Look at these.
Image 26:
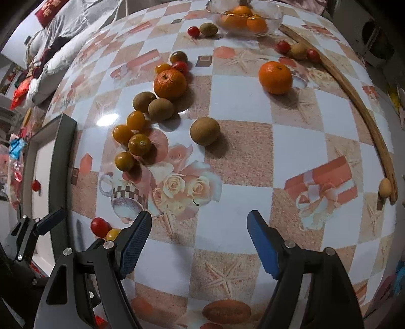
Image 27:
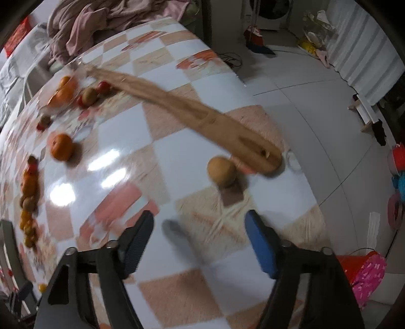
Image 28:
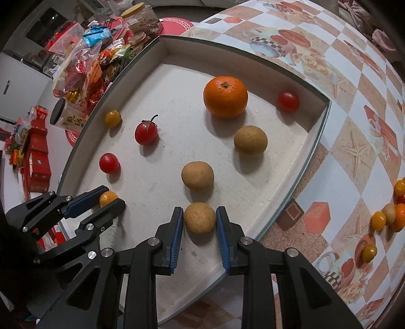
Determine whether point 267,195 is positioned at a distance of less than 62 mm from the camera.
no

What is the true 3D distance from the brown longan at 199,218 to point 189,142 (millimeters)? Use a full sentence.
The Euclidean distance from the brown longan at 199,218 to point 189,142 measures 70 mm.

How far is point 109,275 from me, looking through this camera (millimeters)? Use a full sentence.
From where the picture was taken, point 109,275 is about 49 mm away.

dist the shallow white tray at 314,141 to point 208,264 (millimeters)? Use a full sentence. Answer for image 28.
Point 208,264 lies at a distance from the shallow white tray at 314,141 of about 135 mm.

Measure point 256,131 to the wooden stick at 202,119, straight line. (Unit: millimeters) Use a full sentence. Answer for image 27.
The 3D distance between point 256,131 and the wooden stick at 202,119 comes to 55 mm.

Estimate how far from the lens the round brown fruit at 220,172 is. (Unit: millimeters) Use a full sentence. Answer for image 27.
The scene depth at the round brown fruit at 220,172 is 119 mm.

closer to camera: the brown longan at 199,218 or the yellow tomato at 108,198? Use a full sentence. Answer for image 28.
Of the two, the brown longan at 199,218 and the yellow tomato at 108,198, the one nearest the camera is the brown longan.

